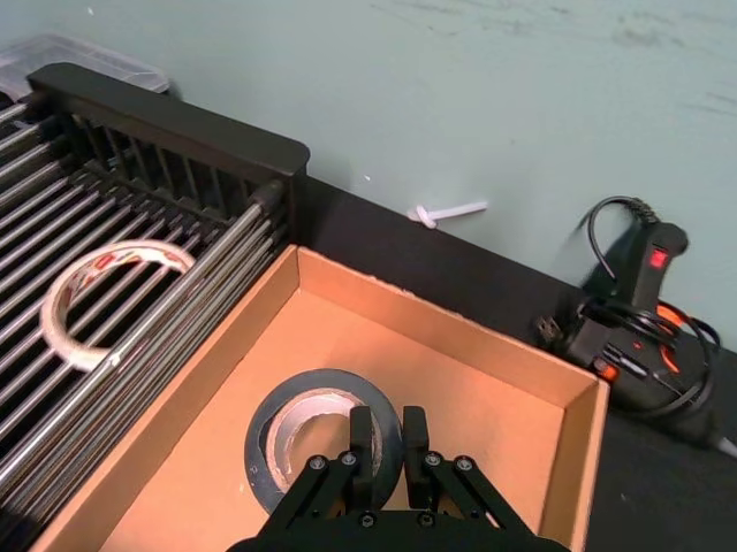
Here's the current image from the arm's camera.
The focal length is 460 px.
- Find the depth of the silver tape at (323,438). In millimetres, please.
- Somewhere near 253 millimetres.
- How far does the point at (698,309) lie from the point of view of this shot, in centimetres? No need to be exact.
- It's 31 centimetres away.
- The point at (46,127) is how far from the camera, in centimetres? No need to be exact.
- Roughly 32 centimetres.
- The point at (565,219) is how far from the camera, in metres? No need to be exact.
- Approximately 0.32 metres.
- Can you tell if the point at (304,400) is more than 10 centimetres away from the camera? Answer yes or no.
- Yes.
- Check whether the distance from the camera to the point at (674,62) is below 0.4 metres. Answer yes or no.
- Yes.
